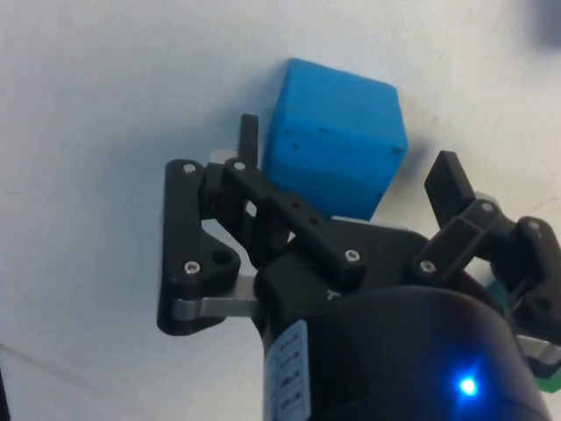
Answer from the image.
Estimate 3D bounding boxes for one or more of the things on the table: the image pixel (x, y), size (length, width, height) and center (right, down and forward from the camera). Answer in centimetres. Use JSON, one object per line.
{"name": "blue cube", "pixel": [337, 139], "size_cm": [5.1, 4.0, 5.1], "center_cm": [2.0, -3.3, 23.2]}

